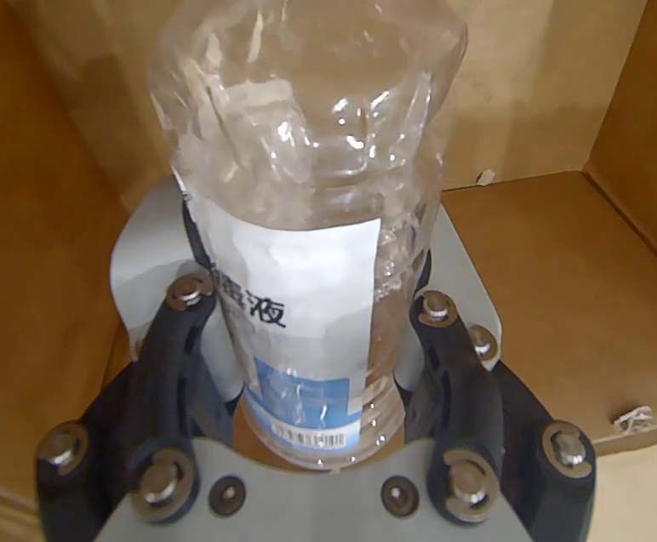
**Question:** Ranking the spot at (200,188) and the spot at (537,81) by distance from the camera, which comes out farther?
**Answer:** the spot at (537,81)

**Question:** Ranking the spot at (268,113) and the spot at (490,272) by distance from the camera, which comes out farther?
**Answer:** the spot at (490,272)

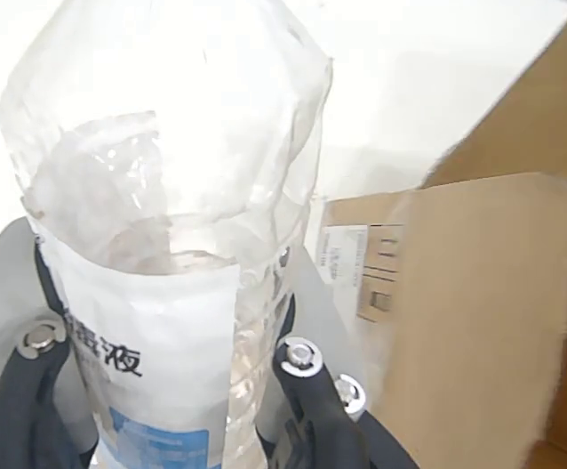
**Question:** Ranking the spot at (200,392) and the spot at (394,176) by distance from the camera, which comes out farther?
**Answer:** the spot at (394,176)

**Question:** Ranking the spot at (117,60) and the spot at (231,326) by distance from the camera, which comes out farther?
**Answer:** the spot at (231,326)

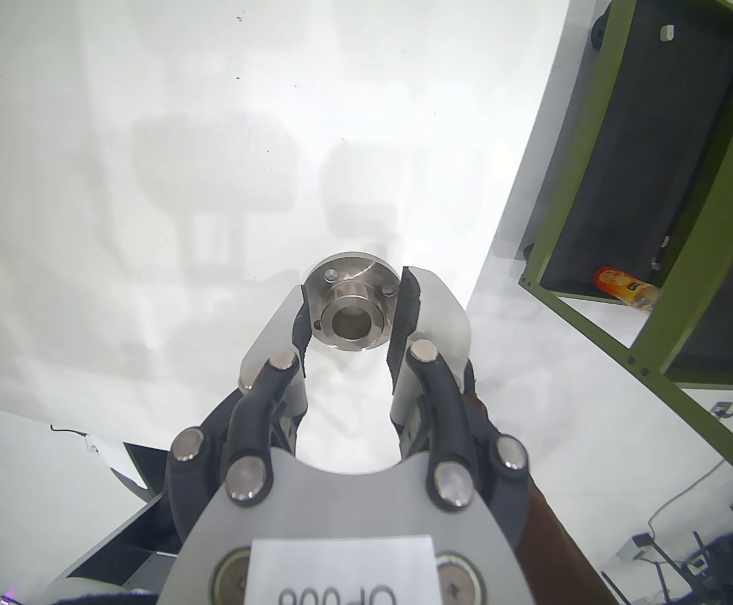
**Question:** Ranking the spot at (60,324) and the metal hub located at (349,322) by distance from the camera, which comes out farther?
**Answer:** the spot at (60,324)

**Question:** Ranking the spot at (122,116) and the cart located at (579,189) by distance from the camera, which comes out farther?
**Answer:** the cart located at (579,189)

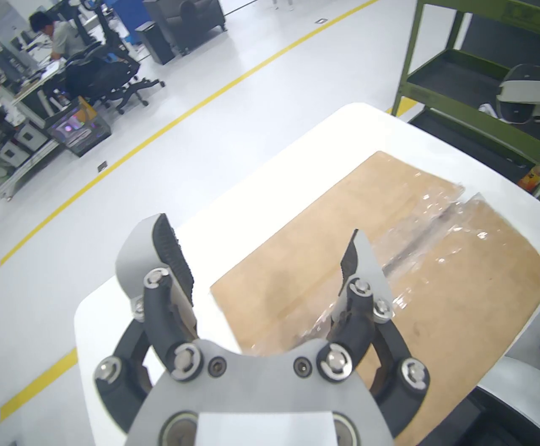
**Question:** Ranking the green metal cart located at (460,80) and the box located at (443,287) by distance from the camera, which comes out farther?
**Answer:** the green metal cart

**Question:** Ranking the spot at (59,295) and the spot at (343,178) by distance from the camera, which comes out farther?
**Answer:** the spot at (59,295)

